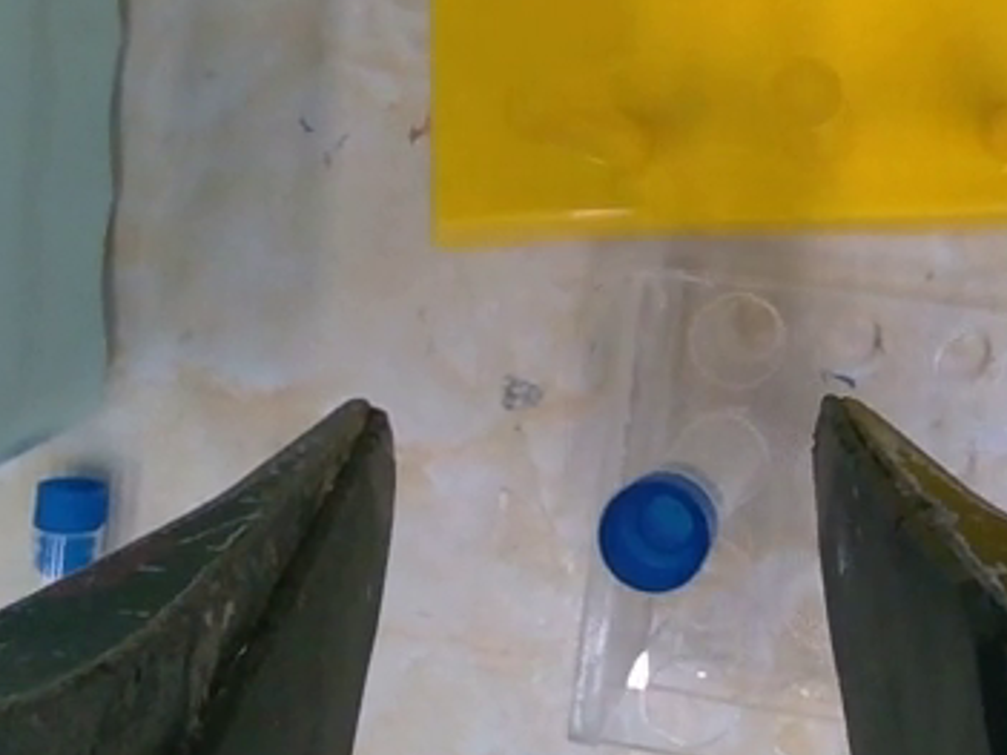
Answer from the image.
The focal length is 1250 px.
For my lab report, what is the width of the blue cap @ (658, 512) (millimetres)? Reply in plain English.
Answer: Width-wise, the blue cap @ (658, 512) comes in at 14 millimetres.
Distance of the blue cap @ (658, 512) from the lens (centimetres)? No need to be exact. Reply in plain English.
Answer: Along the camera's viewing axis, the blue cap @ (658, 512) is 14 centimetres out.
